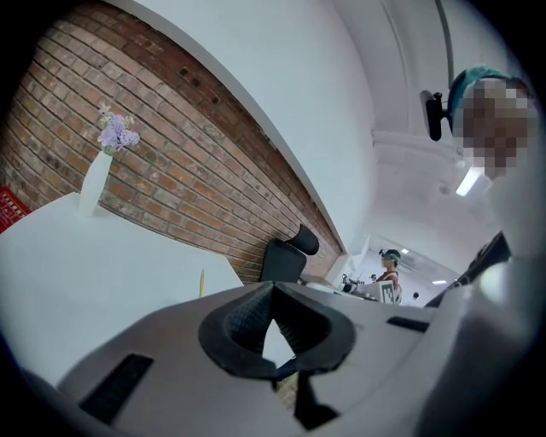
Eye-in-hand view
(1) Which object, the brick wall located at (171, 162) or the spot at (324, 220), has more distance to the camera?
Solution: It's the spot at (324, 220).
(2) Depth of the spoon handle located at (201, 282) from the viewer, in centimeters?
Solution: I'd estimate 42cm.
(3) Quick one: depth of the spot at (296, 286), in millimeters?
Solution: Estimated at 97mm.
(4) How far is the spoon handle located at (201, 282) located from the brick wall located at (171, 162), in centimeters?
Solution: They're about 50cm apart.
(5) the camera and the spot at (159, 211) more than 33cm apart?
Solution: yes
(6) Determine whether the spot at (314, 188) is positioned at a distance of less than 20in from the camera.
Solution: no
